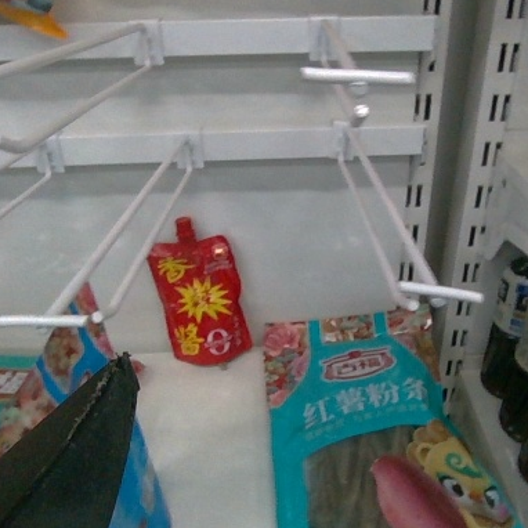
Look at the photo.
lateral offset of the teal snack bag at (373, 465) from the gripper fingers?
right: 4.5 cm
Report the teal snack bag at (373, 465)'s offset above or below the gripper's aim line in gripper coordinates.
down: 32.4 cm
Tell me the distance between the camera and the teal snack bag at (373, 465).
approximately 47.2 cm
